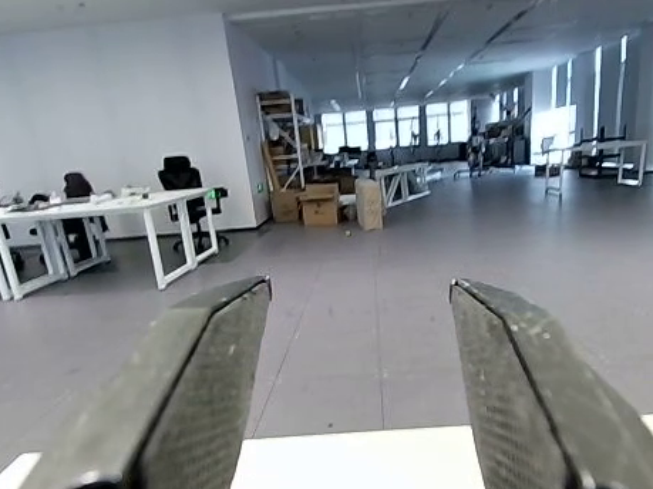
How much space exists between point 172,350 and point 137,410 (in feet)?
0.035

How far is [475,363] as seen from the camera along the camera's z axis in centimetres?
7.6

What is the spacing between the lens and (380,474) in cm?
36.9

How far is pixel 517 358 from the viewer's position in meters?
0.060

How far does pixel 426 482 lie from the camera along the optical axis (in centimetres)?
35.2

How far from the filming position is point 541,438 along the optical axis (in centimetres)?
5.2

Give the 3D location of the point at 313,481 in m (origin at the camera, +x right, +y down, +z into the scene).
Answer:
(-0.011, 0.210, 0.373)

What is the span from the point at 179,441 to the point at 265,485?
0.370 metres

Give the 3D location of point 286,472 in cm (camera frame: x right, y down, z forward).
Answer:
(-3.6, 20.8, 38.7)

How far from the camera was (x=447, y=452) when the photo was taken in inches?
15.03

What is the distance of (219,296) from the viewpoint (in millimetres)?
80

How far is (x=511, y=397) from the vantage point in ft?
0.202

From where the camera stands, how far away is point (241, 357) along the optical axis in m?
0.082

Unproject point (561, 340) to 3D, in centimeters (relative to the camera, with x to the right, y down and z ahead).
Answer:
(3.6, 1.5, 6.2)
